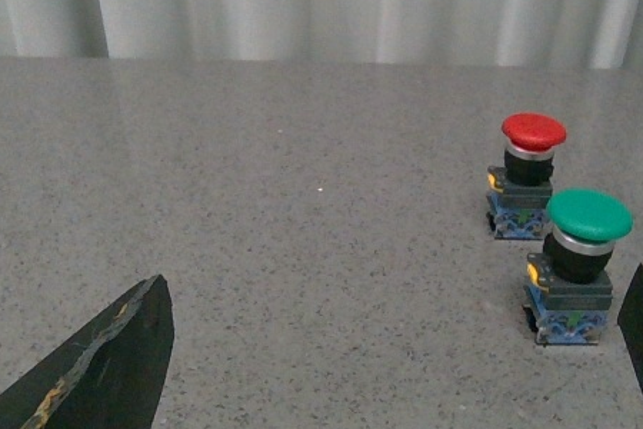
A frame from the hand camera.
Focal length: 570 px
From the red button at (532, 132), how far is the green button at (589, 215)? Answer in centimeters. 8.7 centimeters
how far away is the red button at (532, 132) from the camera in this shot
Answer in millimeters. 336 millimeters
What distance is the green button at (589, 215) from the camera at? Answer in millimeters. 260 millimeters
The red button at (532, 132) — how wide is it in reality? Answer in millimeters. 36 millimeters
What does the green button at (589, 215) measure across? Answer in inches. 1.4 inches
